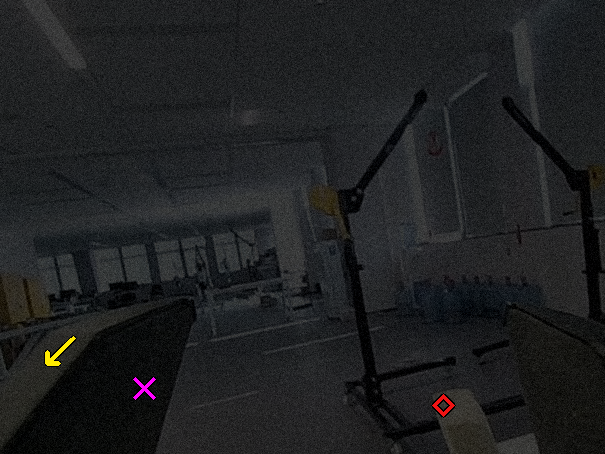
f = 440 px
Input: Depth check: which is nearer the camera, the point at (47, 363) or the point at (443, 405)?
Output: the point at (47, 363)
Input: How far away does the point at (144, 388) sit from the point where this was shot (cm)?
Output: 8.0cm
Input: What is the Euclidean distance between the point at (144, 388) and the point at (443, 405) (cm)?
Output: 16.8cm
